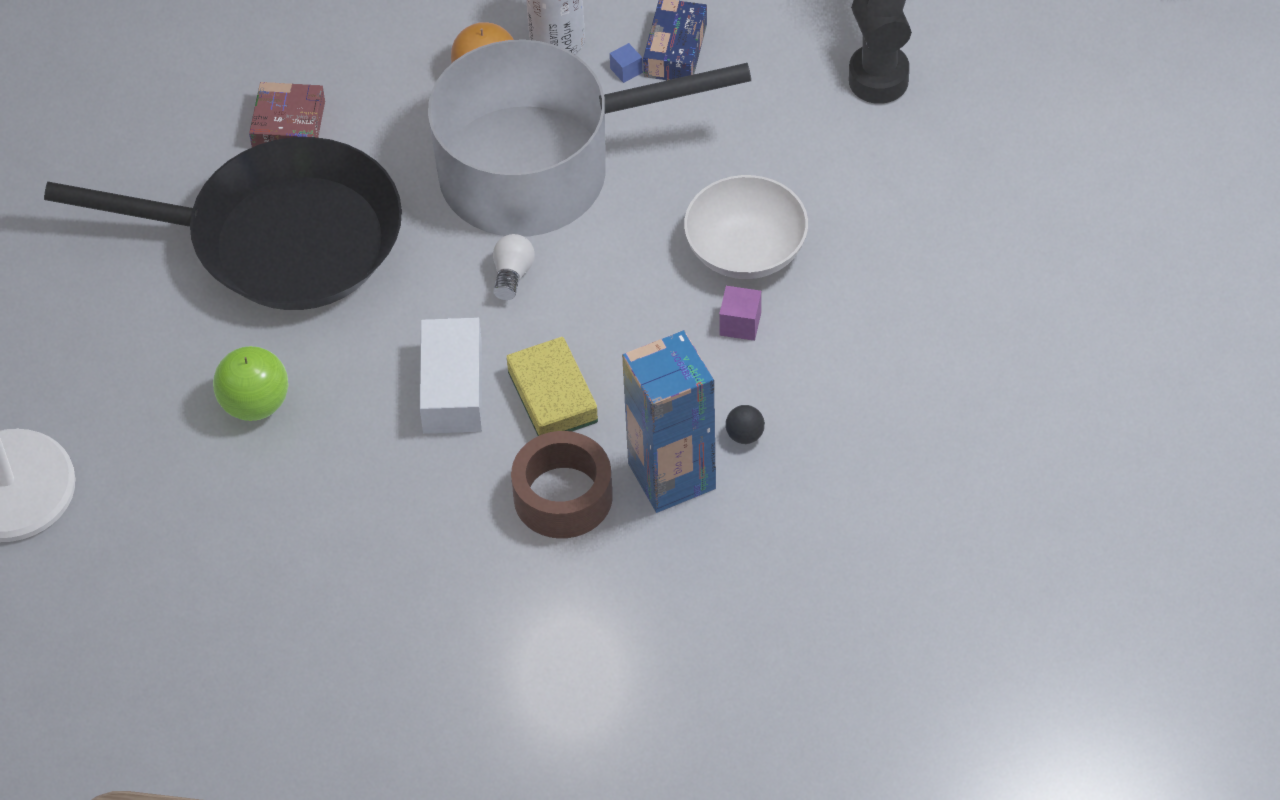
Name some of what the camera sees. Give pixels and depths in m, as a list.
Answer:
- sponge (552,387): 3.725 m

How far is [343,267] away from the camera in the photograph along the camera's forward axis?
12.676ft

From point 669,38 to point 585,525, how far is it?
0.675 m

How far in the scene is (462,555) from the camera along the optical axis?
363.9 cm

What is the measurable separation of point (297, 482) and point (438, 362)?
0.662ft

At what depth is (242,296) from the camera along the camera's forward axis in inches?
151.52

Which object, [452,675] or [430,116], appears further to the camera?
[430,116]

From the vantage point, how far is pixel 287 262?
387.0 centimetres

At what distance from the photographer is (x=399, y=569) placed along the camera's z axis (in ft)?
11.913

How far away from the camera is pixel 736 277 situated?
12.489 feet

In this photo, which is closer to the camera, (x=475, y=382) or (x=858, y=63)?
(x=475, y=382)

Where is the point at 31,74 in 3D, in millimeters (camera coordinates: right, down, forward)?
(-722, -386, 4050)

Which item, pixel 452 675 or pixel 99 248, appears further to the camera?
pixel 99 248

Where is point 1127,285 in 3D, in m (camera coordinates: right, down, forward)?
(0.546, -0.128, 3.823)

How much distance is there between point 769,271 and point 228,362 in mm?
607

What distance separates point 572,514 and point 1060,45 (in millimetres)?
889

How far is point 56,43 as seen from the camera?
4.077m

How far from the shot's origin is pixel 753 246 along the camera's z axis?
12.679 ft
